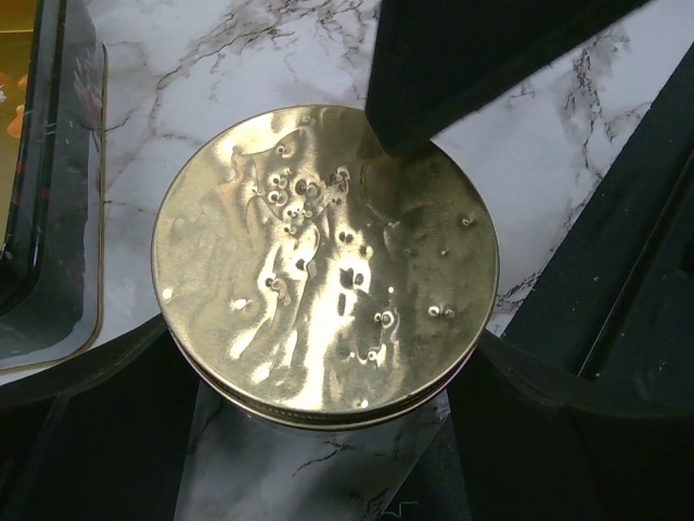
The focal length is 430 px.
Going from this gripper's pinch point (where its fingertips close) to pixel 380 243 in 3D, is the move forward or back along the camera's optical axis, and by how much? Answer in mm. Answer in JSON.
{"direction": "back", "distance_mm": 48}

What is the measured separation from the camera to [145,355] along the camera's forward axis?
0.320 ft

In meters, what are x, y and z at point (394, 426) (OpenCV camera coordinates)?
(0.015, 0.056, 0.147)

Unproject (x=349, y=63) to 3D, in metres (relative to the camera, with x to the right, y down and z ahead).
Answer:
(0.000, -0.109, 0.229)

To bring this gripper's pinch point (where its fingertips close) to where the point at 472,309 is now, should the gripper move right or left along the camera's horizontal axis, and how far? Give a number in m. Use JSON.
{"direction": "right", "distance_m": 0.034}

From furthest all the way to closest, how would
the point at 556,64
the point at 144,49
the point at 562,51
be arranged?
the point at 556,64
the point at 144,49
the point at 562,51

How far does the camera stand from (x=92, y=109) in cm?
18.2

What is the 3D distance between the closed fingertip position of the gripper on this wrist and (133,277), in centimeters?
7.8

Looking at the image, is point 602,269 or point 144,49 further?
point 144,49

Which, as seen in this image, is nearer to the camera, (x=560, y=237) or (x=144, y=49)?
(x=560, y=237)

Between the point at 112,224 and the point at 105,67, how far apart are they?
0.305 ft

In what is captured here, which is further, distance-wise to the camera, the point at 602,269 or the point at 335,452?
the point at 602,269

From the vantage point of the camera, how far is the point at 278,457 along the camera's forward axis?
0.139 m

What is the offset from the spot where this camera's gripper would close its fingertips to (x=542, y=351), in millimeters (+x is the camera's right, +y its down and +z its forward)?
(83, 15, 19)

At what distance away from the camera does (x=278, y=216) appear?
0.101 meters

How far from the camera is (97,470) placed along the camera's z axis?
2.86 inches

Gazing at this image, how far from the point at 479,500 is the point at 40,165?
6.00 inches

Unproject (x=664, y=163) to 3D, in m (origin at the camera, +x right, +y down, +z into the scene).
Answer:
(0.167, -0.054, 0.223)

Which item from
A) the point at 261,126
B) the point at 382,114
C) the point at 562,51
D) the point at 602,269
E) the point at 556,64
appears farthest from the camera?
the point at 556,64

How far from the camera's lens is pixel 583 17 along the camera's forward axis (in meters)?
0.061

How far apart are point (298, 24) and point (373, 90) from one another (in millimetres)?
185

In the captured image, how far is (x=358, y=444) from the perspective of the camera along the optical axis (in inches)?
5.63

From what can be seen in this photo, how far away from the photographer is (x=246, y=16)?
237 millimetres

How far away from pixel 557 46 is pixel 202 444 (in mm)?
142

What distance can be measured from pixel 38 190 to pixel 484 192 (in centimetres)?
17.1

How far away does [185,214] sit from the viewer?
0.325 feet

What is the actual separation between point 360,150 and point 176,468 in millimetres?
93
